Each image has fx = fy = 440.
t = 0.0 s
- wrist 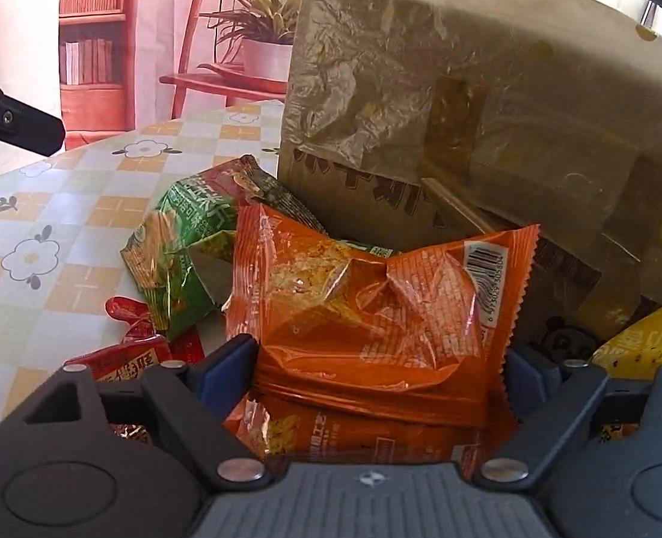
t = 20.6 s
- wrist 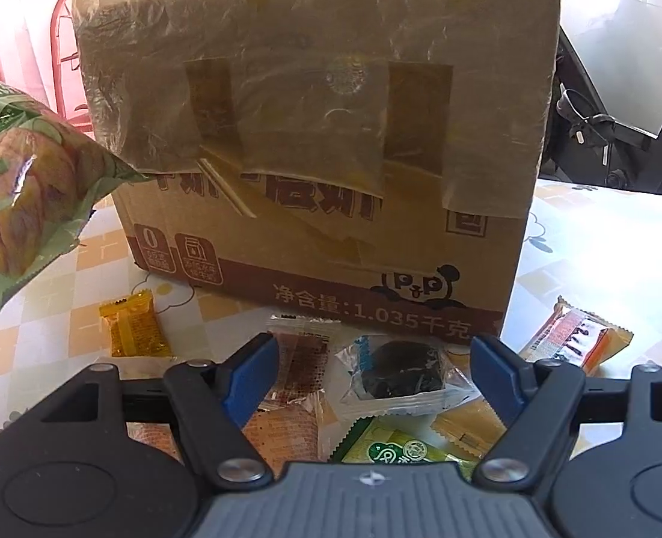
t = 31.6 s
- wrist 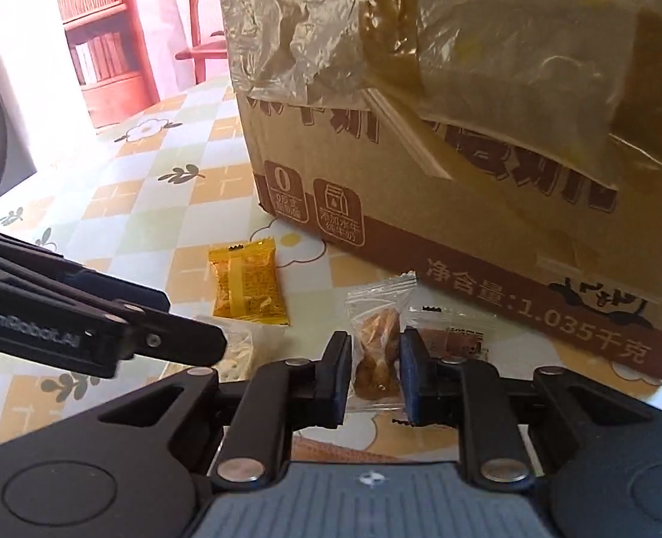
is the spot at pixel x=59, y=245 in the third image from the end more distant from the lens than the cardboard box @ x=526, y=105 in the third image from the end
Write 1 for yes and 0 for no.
1
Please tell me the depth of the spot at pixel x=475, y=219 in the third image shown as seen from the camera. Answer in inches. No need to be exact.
Roughly 8 inches.
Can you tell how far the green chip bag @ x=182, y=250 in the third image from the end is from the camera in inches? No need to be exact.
Roughly 10 inches.
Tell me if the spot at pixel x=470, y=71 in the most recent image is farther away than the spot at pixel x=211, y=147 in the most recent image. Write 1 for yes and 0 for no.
0
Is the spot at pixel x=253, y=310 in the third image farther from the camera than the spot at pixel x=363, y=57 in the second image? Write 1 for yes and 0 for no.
1
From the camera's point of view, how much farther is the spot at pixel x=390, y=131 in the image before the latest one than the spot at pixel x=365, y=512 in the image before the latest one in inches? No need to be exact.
Roughly 6 inches.
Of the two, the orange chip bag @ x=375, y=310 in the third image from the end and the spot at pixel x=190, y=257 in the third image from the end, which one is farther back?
The spot at pixel x=190, y=257 in the third image from the end.
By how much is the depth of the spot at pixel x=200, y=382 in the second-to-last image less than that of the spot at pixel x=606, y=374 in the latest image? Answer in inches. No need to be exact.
4 inches.
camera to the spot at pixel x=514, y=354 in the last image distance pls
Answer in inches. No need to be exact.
Roughly 8 inches.
